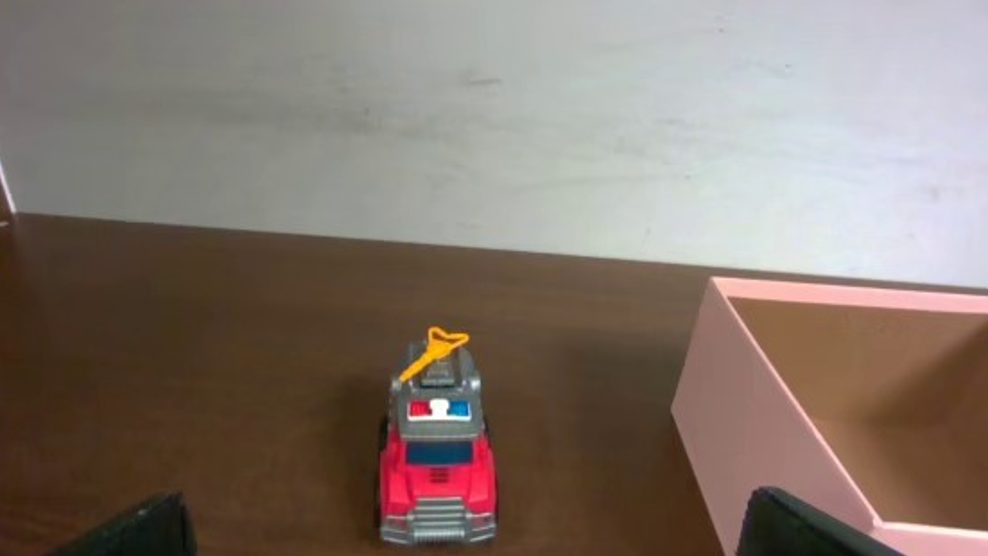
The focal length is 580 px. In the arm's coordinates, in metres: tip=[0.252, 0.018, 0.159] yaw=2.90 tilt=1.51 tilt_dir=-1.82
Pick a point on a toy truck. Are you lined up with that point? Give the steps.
Toy truck: pixel (436, 506)
Where the gripper would land if it went straight down: below the picture
Gap right in the picture ≈ -0.009 m
Gap up in the picture ≈ 0.131 m
Picture right, in the arm's axes = (cos(yaw), sin(yaw)) = (cos(2.90), sin(2.90)) = (-0.971, 0.239)
Picture up, in the arm's axes = (-sin(yaw), cos(yaw)) = (-0.239, -0.971)
Move = gap right × picture right + gap up × picture up = -0.009 × (-0.971, 0.239) + 0.131 × (-0.239, -0.971) = (-0.023, -0.129) m
New position = tip + move = (0.252, 0.018) + (-0.023, -0.129) = (0.229, -0.111) m
Length of the move = √((-0.023)² + (-0.129)²) = 0.131 m
Lined up (within 0.02 m)? 0.131 ≥ 0.02, so no
